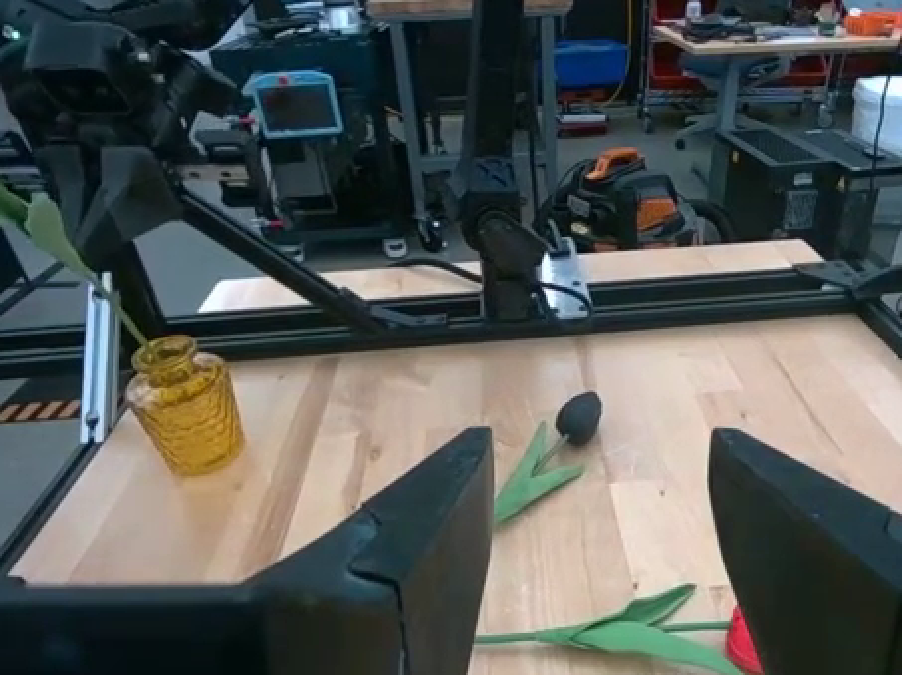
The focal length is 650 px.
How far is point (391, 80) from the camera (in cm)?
260.5
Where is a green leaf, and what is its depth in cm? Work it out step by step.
Location: (628, 638)
Opposite edges: (586, 630), (725, 658)
Size in pixels = √((725 - 586)² + (658 - 630)²) = 142 px
True size ≈ 7.9 cm
Distance = focal length × true size / size in pixels = 650 × 7.9 / 142 = 36.2 cm
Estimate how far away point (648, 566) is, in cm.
42.3
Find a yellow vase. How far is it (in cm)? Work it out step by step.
Location: (180, 397)
Opposite edges: (153, 340), (222, 464)
Size in pixels = √((222 - 153)² + (464 - 340)²) = 142 px
True size ≈ 11.0 cm
Distance = focal length × true size / size in pixels = 650 × 11.0 / 142 = 50.4 cm
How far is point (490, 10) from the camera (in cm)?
51.7
